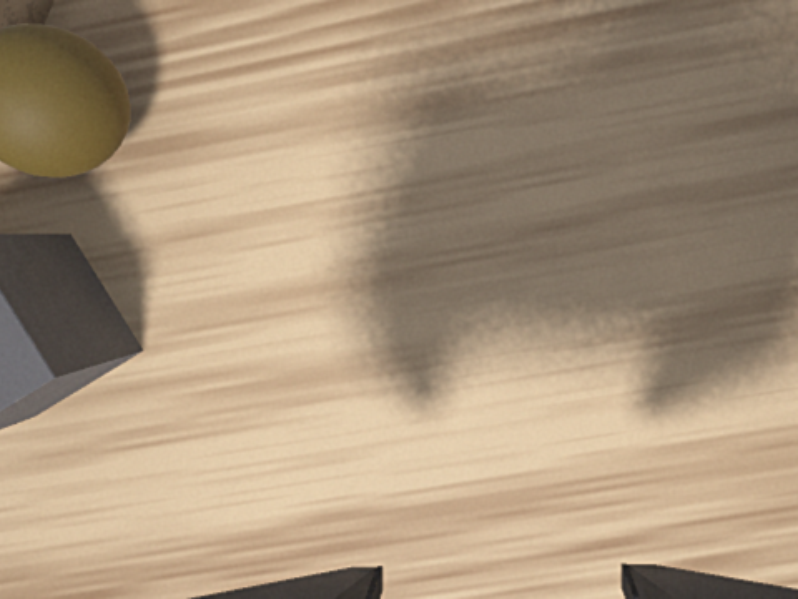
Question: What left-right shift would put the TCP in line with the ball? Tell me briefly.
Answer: Should be 11.3 cm to the left.

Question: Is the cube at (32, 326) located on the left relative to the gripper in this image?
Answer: Yes.

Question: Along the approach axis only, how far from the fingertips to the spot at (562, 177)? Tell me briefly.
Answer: Something like 4.6 cm.

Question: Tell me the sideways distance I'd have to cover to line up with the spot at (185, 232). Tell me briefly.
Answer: From here, 9.5 cm to the left.

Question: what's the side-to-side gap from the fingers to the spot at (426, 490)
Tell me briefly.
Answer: Best guess: 2.3 cm to the left.

